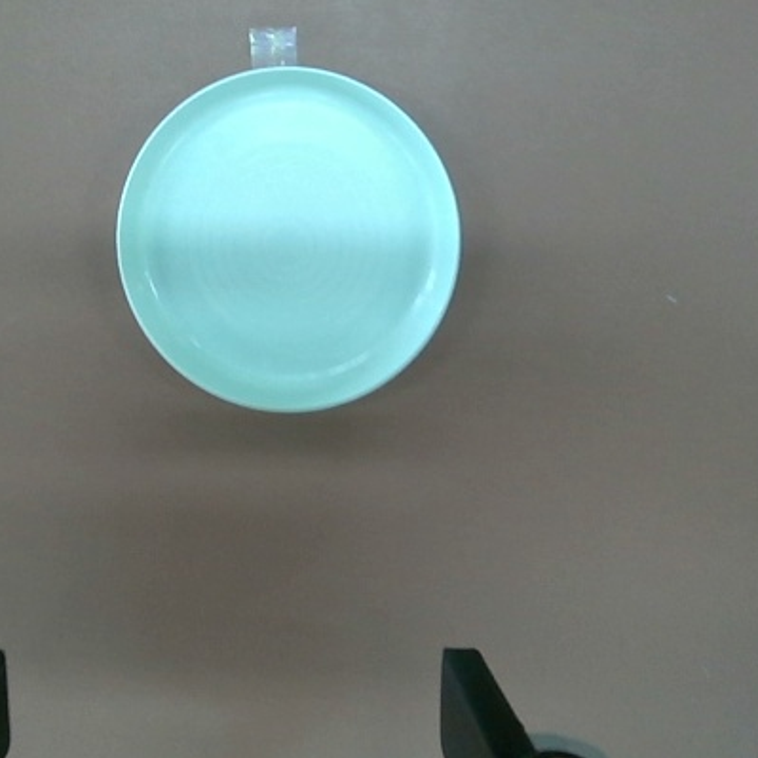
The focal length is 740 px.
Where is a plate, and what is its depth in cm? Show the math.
Position in the image: (289, 223)
Edges: (288, 67), (288, 411)
Span in the image = 411 - 67 = 344 px
Actual span ~ 18.6 cm
Distance from the camera = focal length * actual span / span in the image = 740 * 18.6 / 344 = 40.0 cm
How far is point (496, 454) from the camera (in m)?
0.45
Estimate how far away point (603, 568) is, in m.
0.47
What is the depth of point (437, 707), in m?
0.51
